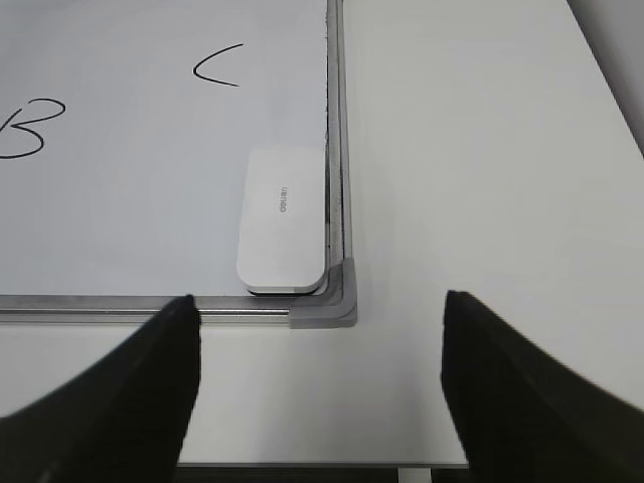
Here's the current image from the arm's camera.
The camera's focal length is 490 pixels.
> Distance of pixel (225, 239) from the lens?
38.3 cm
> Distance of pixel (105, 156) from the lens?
43.2 cm
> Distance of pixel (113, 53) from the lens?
51.0 cm
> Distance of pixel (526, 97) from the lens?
48.0 cm
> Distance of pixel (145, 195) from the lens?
40.8 cm
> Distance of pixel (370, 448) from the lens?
30.5 cm
